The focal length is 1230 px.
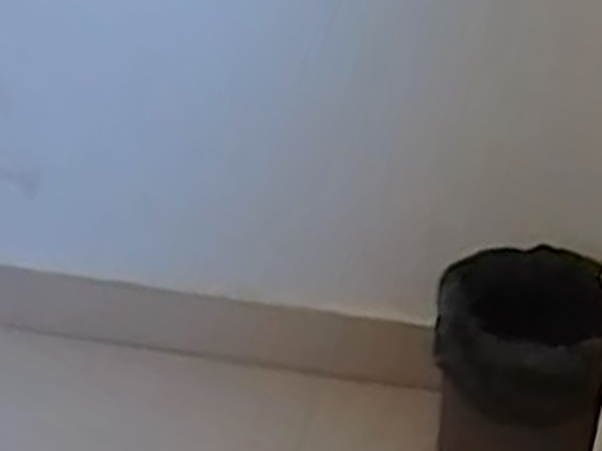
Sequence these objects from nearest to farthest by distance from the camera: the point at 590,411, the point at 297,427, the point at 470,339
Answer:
1. the point at 590,411
2. the point at 470,339
3. the point at 297,427

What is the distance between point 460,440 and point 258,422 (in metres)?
0.286

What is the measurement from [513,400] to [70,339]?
2.027 feet

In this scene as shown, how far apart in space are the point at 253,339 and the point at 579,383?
49.7cm

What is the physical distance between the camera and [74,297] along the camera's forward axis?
5.355ft

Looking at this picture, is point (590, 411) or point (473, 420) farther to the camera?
point (473, 420)

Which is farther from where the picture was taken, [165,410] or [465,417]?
[165,410]

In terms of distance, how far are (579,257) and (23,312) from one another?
2.361ft

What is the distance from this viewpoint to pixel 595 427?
1.212 meters

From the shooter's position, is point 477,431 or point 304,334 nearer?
point 477,431

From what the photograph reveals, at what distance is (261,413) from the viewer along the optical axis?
60.59 inches

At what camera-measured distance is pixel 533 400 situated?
1270mm

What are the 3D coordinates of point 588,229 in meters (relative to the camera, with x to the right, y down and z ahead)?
(0.311, 0.004, 1.310)

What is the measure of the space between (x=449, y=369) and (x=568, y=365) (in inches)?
5.38

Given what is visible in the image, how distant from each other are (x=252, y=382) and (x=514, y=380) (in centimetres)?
40.9

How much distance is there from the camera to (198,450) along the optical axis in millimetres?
1516

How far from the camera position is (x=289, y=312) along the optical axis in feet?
5.125

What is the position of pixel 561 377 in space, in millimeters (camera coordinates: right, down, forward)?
(268, 157, 1249)

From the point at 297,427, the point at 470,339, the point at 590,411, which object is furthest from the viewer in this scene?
the point at 297,427

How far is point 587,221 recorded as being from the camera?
1.301 meters

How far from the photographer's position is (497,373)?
1.306 m

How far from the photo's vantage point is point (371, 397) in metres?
1.556

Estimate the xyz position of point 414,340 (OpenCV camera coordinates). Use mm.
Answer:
(142, 144, 1529)
